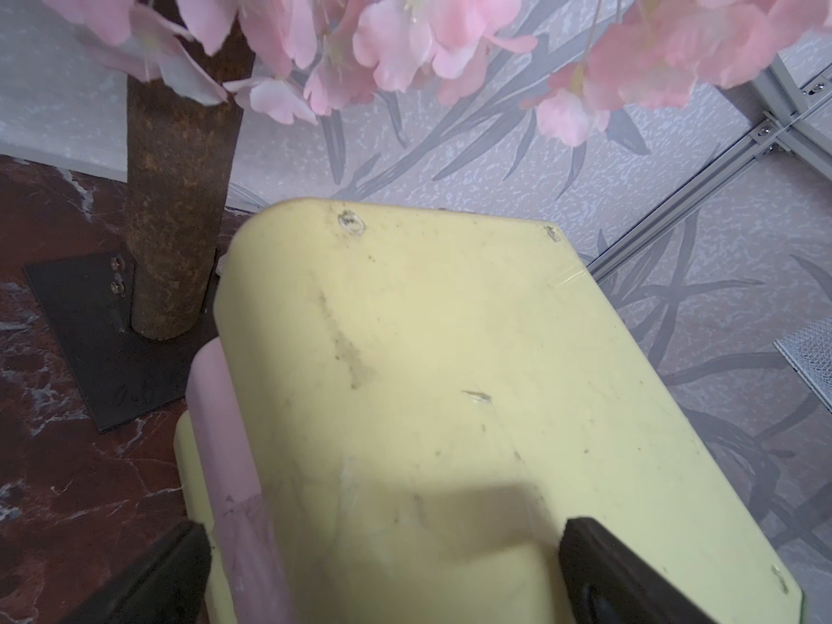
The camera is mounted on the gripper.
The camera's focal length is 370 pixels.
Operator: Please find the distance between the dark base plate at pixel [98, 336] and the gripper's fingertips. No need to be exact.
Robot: 29 cm
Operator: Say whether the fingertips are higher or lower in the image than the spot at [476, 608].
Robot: higher
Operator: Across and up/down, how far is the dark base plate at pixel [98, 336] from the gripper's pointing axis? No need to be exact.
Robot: left 22 cm, down 4 cm
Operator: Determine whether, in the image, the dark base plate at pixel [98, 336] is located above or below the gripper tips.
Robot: above
